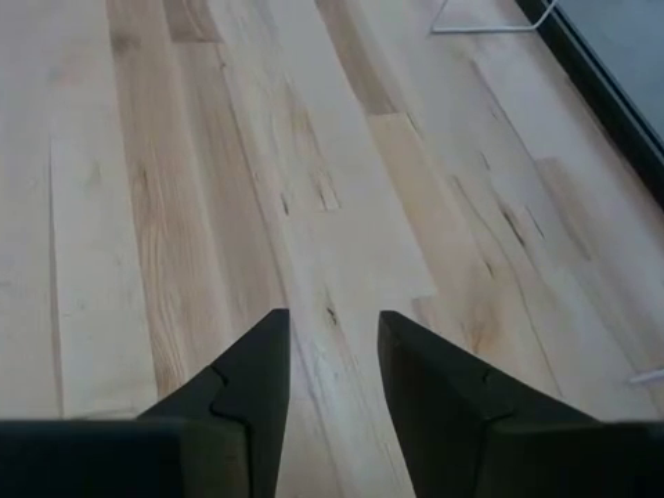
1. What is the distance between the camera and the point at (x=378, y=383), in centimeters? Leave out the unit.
26
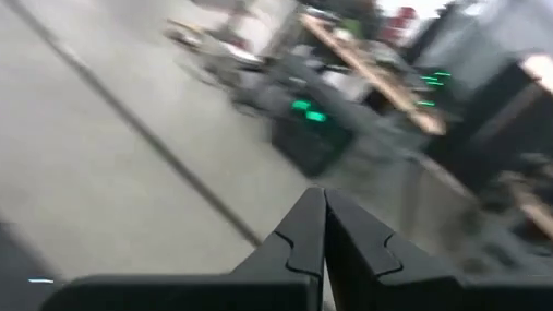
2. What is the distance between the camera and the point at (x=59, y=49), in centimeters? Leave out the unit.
194
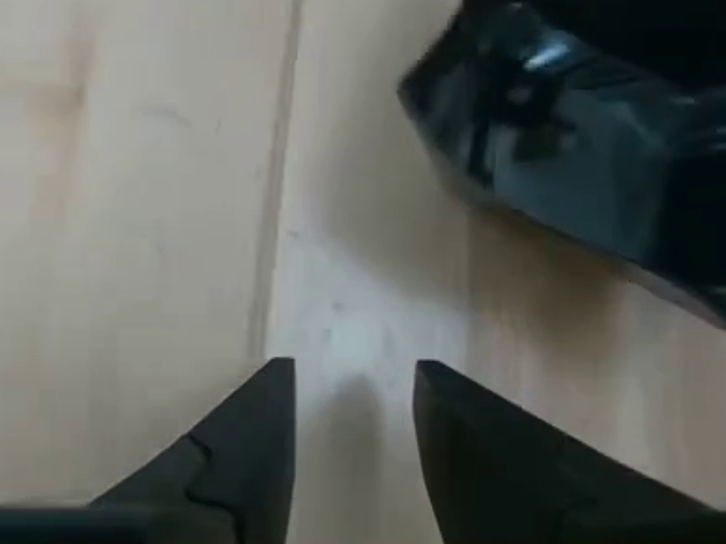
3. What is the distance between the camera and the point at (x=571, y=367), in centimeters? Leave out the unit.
14
